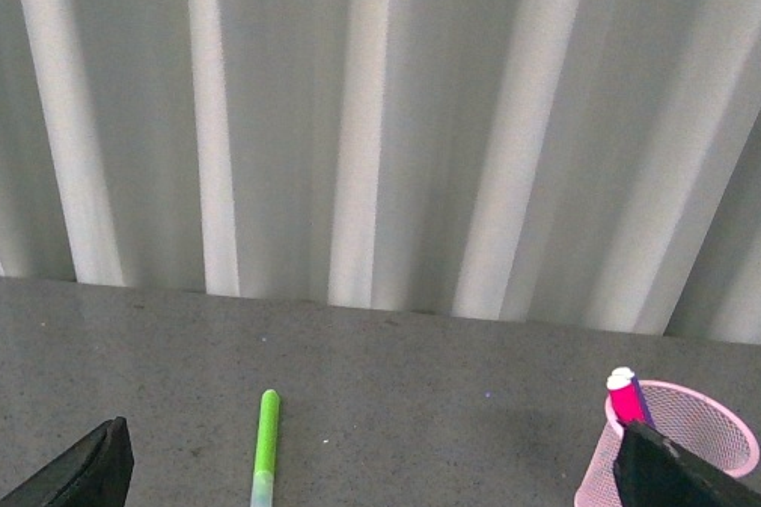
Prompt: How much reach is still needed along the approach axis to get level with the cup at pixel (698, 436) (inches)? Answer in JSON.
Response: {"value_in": 9.4}

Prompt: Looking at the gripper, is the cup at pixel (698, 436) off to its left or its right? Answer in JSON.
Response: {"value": "right"}

